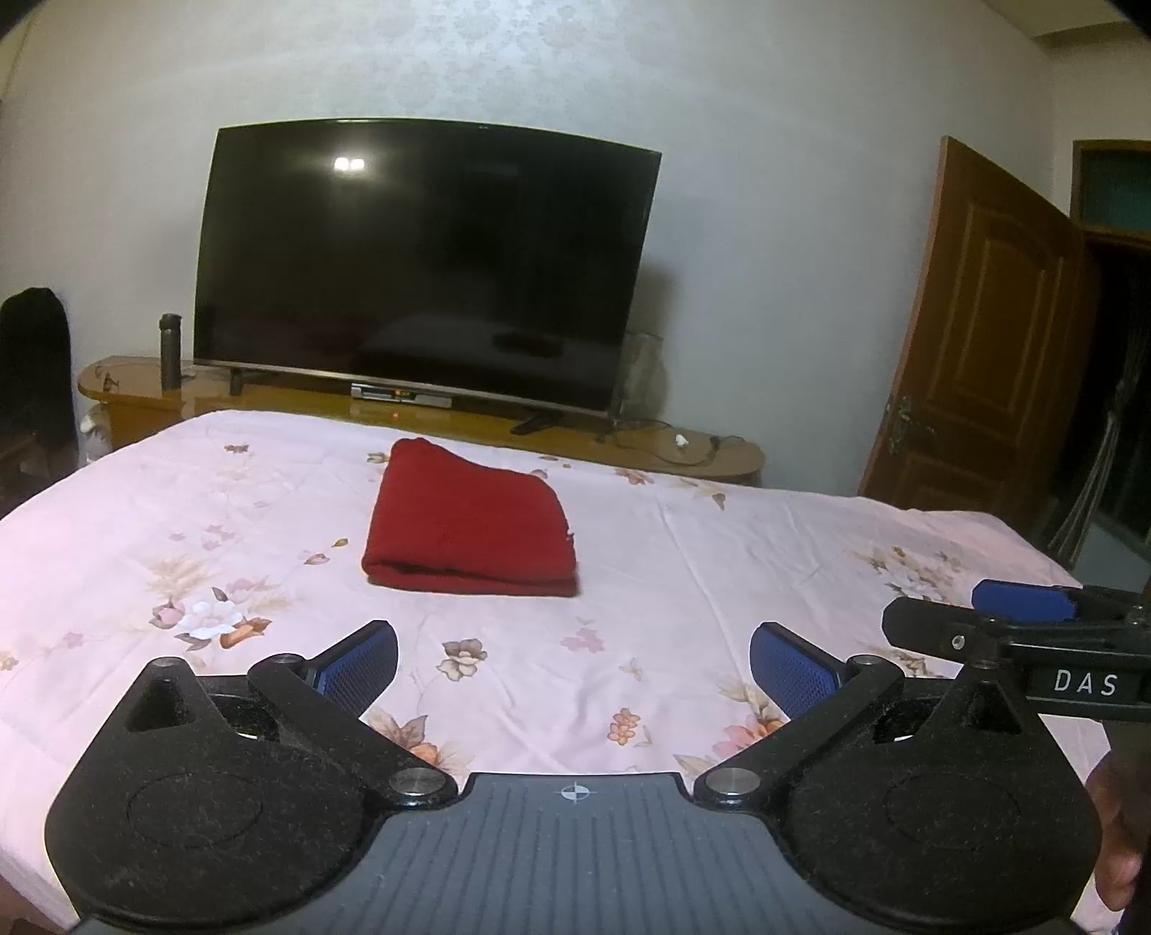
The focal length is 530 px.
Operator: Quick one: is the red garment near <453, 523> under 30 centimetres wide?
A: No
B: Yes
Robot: B: Yes
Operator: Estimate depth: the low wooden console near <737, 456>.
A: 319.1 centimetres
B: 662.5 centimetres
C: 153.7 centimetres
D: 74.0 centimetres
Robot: C: 153.7 centimetres
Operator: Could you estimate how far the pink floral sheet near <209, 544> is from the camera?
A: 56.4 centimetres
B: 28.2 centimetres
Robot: A: 56.4 centimetres
